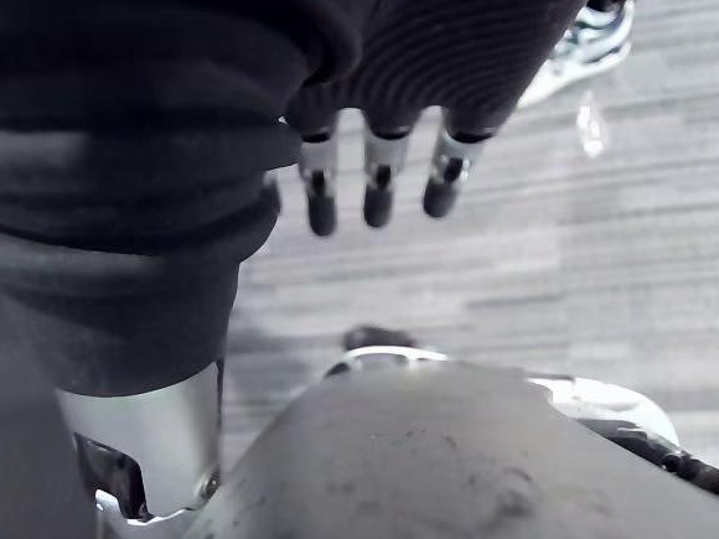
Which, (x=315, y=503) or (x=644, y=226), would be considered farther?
(x=644, y=226)

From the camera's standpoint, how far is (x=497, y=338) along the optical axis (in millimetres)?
531

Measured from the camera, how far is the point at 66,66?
3.4 cm

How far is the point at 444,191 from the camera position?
172 mm

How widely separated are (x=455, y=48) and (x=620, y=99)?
0.644 metres

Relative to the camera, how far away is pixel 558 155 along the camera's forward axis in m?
0.552

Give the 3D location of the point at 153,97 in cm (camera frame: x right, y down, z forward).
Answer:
(-2.1, -1.8, 3.8)

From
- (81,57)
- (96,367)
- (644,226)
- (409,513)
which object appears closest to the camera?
(81,57)

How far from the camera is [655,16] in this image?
555mm

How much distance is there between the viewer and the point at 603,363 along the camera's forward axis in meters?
0.502

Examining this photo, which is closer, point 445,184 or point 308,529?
point 308,529

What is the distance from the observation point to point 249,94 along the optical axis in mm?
45

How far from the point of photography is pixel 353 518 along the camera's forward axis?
69 mm

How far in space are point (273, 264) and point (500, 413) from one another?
0.506m

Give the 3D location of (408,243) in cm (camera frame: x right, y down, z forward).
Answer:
(7.7, -4.0, 57.1)

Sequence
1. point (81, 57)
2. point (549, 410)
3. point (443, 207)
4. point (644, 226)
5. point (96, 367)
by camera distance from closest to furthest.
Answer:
1. point (81, 57)
2. point (96, 367)
3. point (549, 410)
4. point (443, 207)
5. point (644, 226)

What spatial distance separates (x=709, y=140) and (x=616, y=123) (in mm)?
123

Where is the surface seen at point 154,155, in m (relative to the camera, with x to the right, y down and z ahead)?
(-0.023, -0.013, 0.042)

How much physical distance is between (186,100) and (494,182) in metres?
0.578

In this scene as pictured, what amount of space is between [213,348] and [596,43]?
2.181ft

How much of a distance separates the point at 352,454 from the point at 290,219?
0.529 metres

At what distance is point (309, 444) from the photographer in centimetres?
11.8

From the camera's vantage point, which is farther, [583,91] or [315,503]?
[583,91]
